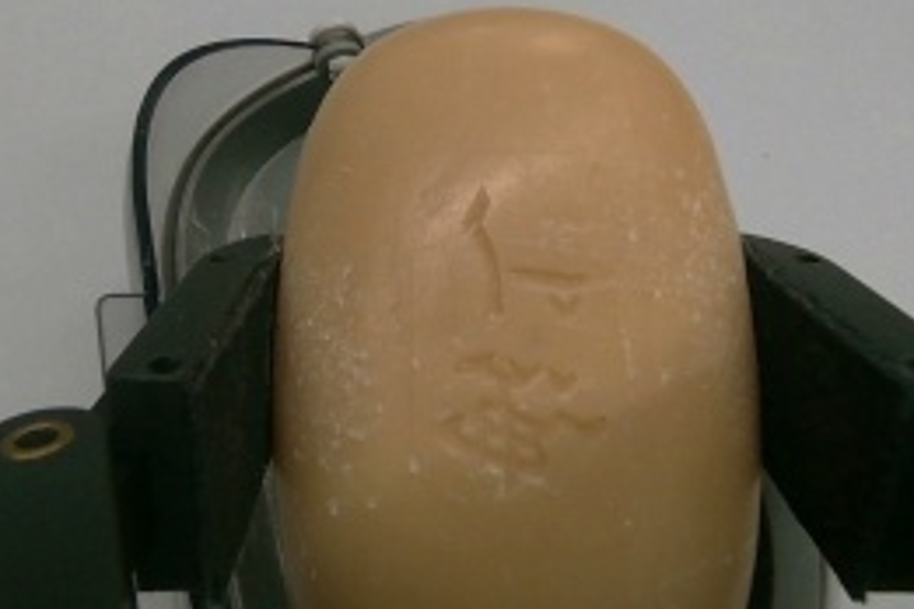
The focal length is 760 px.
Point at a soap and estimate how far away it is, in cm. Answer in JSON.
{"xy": [520, 397], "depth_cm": 7.3}
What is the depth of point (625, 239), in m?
0.079
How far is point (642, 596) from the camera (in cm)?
7.1
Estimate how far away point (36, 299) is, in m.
0.165
